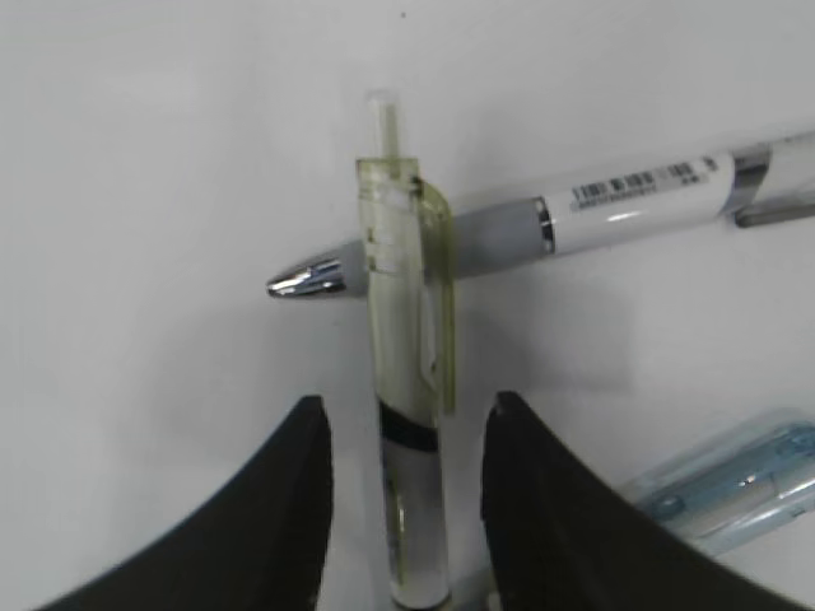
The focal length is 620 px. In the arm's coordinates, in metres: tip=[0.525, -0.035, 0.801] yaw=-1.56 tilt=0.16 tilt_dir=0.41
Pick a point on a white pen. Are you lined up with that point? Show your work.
White pen: at (762, 183)
Going straight down, the gripper lands at: (404, 412)
Error right in the image ≈ 0.063 m
Error up in the image ≈ 0.043 m
Image right, in the arm's axes = (cos(yaw), sin(yaw)) = (cos(-1.56), sin(-1.56)) = (0.011, -1.000)
Image up, in the arm's axes = (-sin(yaw), cos(yaw)) = (1.000, 0.011)
Move = error right × image right + error up × image up = 0.063 × (0.011, -1.000) + 0.043 × (1.000, 0.011) = (0.044, -0.063) m
Target = tip + move = (0.525, -0.035) + (0.044, -0.063) = (0.569, -0.098) m
Distance to move = √(0.044² + (-0.063)²) = 0.077 m
Lined up (within 0.02 m)? 0.077 ≥ 0.02, so no
